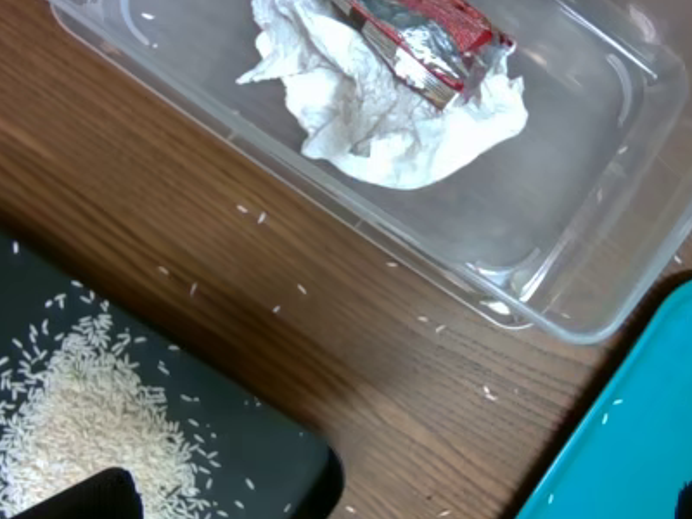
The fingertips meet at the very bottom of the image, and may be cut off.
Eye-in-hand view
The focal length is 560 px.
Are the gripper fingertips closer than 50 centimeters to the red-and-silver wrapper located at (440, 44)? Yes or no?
Yes.
